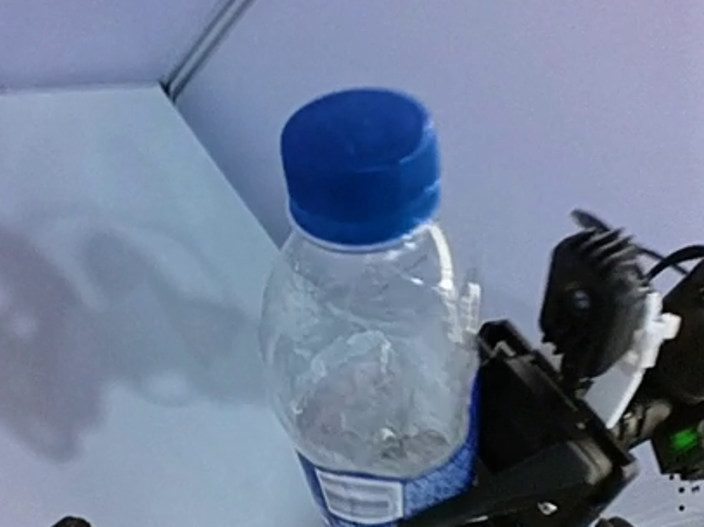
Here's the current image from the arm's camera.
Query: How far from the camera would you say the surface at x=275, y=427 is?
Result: Around 0.61 m.
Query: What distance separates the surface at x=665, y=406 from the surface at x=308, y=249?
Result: My estimate is 0.26 m.
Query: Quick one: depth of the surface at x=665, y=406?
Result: The camera is 0.29 m from the surface at x=665, y=406.
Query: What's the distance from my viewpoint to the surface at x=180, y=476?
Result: Its depth is about 0.49 m.
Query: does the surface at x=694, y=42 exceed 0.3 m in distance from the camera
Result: yes
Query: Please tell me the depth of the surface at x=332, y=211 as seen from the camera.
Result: Its depth is about 0.11 m.
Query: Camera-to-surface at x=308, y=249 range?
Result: Around 0.13 m.
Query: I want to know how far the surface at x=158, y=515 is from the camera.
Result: Close to 0.45 m.
